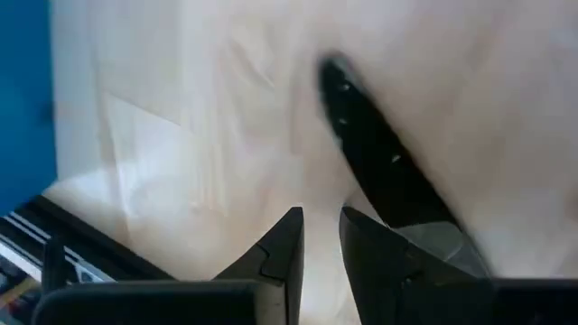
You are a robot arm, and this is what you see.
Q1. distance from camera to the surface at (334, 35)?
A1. 8.1 cm.

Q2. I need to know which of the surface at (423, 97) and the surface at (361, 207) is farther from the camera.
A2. The surface at (361, 207).

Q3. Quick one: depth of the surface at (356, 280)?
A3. 8.7 cm.

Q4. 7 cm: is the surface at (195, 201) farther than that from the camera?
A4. Yes.

